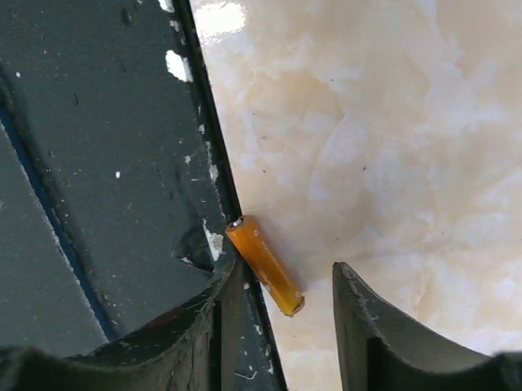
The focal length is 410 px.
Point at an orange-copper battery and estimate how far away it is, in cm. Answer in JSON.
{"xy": [244, 232], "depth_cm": 14.5}
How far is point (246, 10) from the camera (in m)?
0.120
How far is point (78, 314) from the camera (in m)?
0.158
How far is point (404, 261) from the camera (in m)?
0.160
